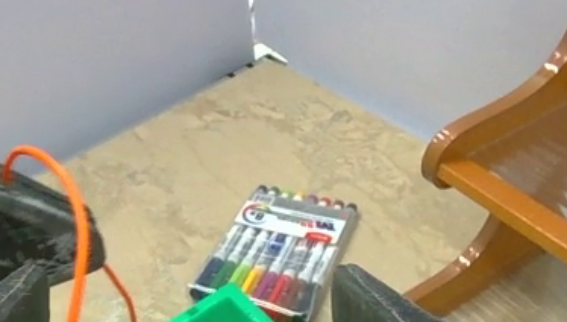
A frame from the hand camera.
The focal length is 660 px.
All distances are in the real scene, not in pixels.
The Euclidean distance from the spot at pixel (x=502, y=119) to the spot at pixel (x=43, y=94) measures 0.483 metres.
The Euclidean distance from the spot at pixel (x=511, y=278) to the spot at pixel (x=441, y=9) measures 0.234 metres.
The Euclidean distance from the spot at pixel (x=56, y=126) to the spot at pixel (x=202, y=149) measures 0.175 metres.
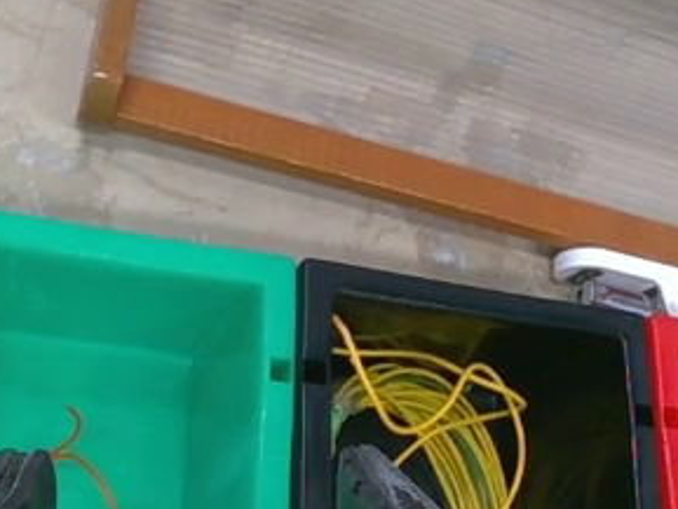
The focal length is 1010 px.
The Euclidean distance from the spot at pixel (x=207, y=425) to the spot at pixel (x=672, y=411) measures 0.148 metres.
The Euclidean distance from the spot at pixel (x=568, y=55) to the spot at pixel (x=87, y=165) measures 0.235 metres.
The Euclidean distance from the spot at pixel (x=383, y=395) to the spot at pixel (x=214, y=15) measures 0.171 metres.
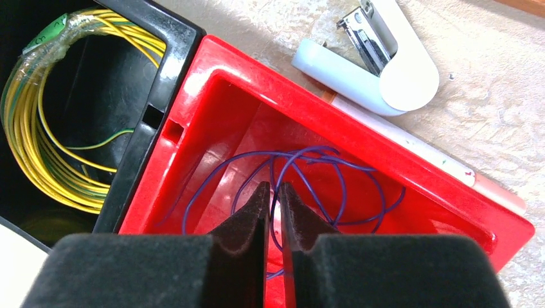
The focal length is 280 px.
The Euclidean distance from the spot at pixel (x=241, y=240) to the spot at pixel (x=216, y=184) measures 0.108 metres.
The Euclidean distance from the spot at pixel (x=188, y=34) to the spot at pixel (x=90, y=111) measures 0.142 metres.
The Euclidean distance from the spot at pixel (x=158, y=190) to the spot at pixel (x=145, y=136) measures 0.021 metres.
